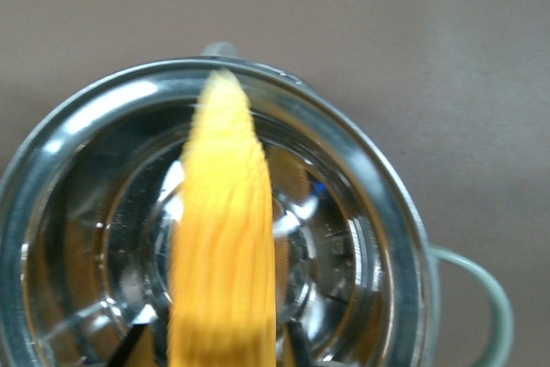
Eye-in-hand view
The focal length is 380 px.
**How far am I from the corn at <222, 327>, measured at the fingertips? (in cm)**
0.6 centimetres

